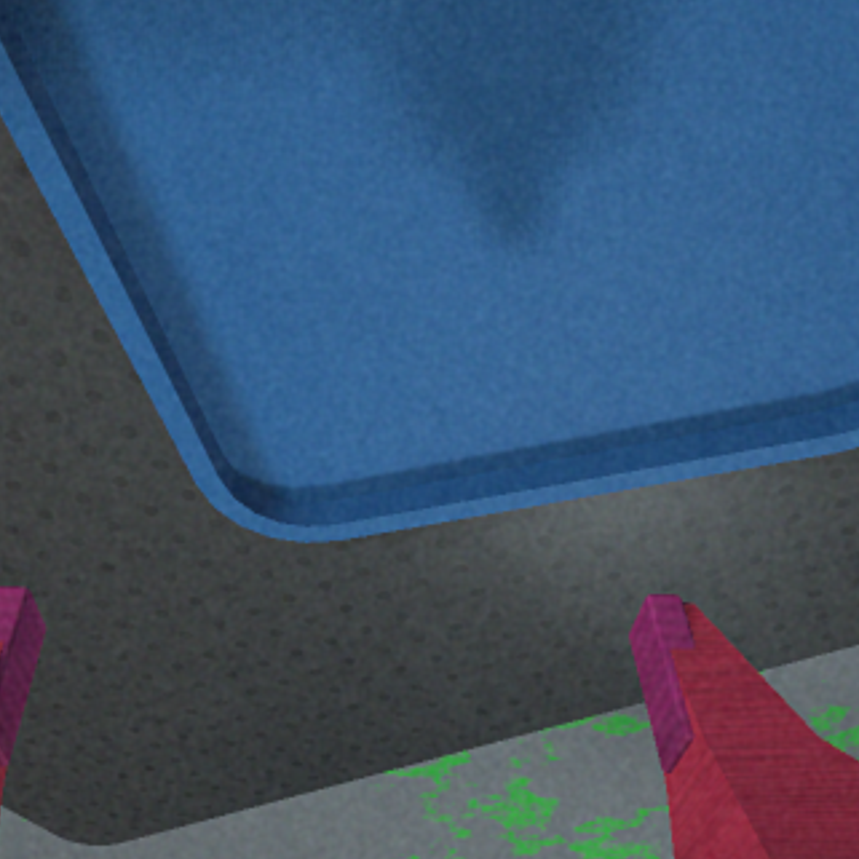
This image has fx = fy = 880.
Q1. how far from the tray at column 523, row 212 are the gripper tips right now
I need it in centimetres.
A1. 7.0

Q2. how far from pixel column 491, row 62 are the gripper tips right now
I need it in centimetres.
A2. 8.2

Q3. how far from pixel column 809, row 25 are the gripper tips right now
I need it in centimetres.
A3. 10.6

